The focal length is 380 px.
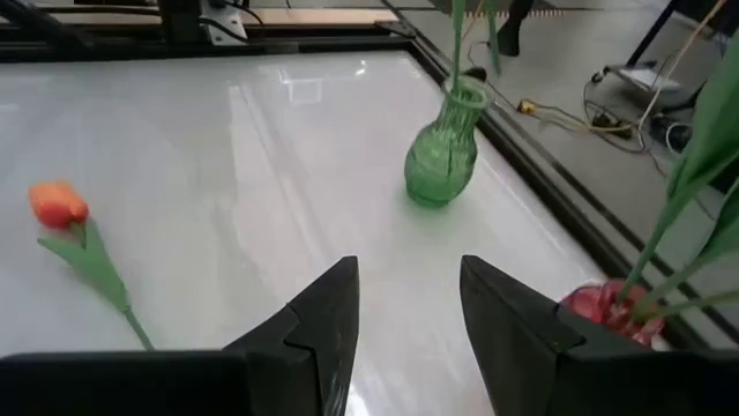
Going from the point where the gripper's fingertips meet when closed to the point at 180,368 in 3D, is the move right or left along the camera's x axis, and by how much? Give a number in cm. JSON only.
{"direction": "left", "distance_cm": 2.9}

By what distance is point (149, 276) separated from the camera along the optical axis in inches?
12.43

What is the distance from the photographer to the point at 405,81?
0.607 metres

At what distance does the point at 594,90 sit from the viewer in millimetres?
2742

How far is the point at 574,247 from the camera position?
42.6 cm

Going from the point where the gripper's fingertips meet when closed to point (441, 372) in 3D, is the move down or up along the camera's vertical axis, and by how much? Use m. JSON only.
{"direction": "down", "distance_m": 0.115}

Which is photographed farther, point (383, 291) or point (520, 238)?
point (520, 238)

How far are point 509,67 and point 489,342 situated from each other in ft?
10.158

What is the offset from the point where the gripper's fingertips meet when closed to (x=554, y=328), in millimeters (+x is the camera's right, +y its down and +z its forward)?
(20, 2, -45)

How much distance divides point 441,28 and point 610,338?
11.285 ft

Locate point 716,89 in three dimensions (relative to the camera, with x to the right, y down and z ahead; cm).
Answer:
(13.3, -4.7, 14.4)

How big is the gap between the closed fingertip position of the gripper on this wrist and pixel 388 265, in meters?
0.260

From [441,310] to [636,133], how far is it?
2758 millimetres

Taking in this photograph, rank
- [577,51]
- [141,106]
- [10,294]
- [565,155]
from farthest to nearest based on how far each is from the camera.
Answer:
[577,51], [565,155], [141,106], [10,294]

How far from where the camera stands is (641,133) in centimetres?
246.1

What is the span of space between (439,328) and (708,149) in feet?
0.775

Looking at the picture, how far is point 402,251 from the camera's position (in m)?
0.380

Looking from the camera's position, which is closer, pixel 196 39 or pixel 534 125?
pixel 196 39

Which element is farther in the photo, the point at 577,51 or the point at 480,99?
the point at 577,51

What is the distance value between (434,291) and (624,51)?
4.012 meters

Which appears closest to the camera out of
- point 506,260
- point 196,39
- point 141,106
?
point 506,260

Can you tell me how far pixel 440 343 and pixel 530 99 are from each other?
2560mm

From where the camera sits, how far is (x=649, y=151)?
2.358 metres

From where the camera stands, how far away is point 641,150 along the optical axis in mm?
2350

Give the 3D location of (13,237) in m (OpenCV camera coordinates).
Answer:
(-0.312, 0.024, 0.318)

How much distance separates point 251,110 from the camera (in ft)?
1.606

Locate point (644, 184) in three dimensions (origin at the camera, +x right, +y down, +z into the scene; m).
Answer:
(1.543, -0.147, 2.113)
